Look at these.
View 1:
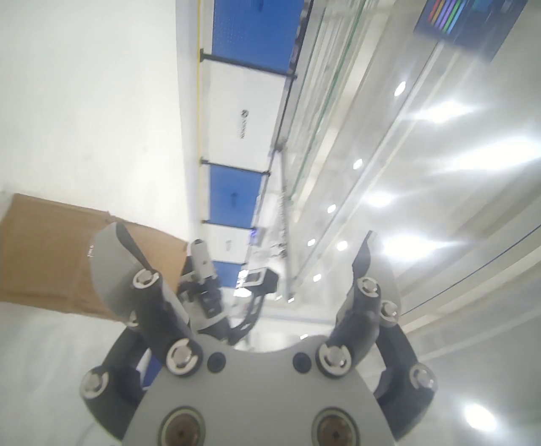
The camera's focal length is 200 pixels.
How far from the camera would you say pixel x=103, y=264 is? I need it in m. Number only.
0.08
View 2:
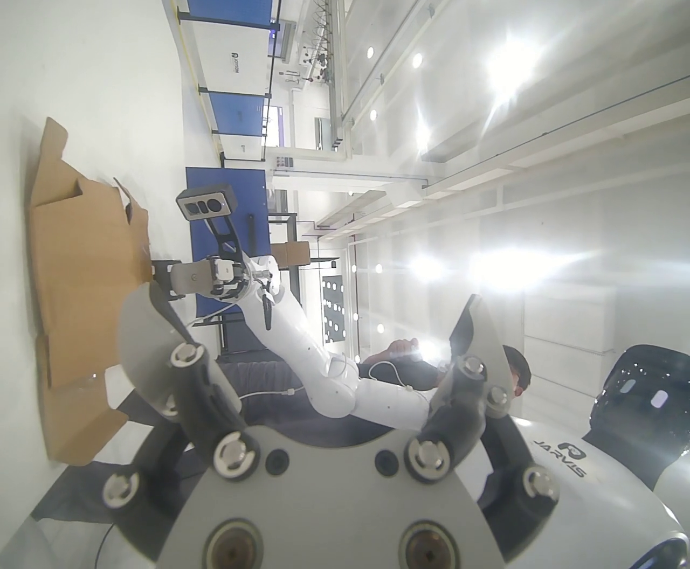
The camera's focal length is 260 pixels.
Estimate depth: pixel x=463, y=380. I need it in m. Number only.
0.08
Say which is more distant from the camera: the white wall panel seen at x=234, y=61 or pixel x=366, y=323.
pixel x=366, y=323
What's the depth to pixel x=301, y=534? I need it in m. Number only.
0.05
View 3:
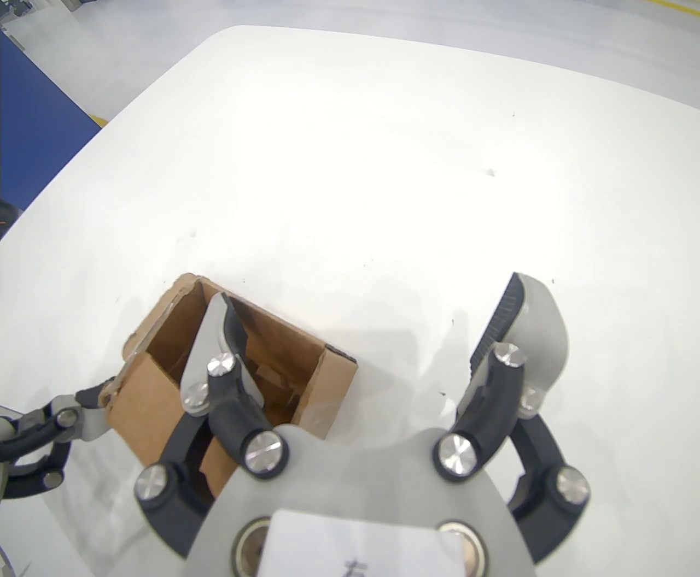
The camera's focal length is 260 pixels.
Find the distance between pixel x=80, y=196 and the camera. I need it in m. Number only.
0.30
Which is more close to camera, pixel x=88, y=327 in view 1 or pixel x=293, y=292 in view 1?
pixel x=88, y=327 in view 1
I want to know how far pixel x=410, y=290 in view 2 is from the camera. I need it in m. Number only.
6.61
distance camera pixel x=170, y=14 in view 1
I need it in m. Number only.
0.32
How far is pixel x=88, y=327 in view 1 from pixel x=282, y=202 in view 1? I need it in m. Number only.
6.61
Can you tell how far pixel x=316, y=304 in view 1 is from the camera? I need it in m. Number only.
6.46
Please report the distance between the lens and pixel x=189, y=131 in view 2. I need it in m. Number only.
3.39
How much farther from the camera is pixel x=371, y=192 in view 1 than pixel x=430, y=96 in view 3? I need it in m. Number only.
4.39
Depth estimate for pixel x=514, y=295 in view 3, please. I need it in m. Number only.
0.09
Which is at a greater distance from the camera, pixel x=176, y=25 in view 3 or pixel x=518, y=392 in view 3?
pixel x=176, y=25 in view 3
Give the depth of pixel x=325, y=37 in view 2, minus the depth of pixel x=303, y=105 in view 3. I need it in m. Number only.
5.00
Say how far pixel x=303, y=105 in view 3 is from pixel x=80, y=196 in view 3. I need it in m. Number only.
0.30
